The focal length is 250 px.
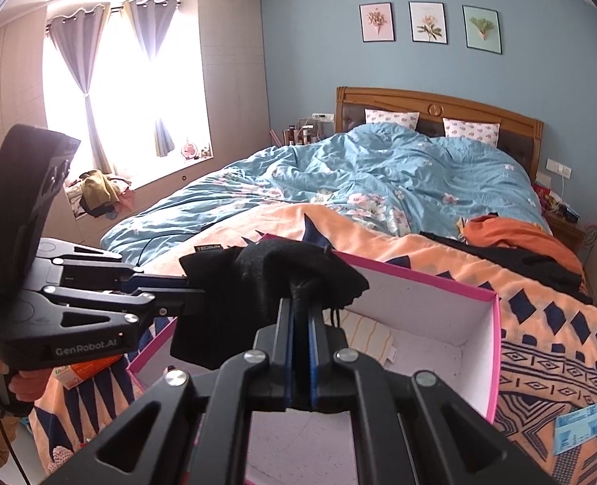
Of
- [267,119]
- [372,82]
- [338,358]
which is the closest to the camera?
[338,358]

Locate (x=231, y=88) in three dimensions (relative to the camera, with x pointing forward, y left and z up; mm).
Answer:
(2174, 681, 1563)

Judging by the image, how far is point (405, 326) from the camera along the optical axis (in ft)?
0.95

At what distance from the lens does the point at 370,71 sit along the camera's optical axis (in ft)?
5.73

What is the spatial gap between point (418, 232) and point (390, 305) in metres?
0.51

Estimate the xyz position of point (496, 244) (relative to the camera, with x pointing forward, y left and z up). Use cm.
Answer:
(55.4, -55.6, -0.6)

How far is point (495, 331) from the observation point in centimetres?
17.0

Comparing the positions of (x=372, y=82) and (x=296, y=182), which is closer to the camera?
(x=296, y=182)

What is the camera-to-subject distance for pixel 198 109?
2.08 metres

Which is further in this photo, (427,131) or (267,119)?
(267,119)

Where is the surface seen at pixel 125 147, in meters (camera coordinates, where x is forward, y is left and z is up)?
(1.795, 1.569, 0.860)

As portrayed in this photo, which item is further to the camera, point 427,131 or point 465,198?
point 427,131

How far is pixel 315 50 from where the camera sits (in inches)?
75.60

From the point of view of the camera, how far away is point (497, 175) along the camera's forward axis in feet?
3.32

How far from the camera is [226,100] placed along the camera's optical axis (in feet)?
7.17

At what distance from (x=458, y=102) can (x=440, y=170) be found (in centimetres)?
88.6

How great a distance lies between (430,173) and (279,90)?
2096mm

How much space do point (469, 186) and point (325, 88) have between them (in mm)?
1743

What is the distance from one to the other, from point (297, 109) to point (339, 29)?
977 mm

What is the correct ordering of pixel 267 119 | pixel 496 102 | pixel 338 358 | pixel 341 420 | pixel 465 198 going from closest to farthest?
pixel 338 358 → pixel 341 420 → pixel 465 198 → pixel 496 102 → pixel 267 119

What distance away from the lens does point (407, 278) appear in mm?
251

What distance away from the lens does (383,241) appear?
0.48m

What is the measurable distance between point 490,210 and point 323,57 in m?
2.05
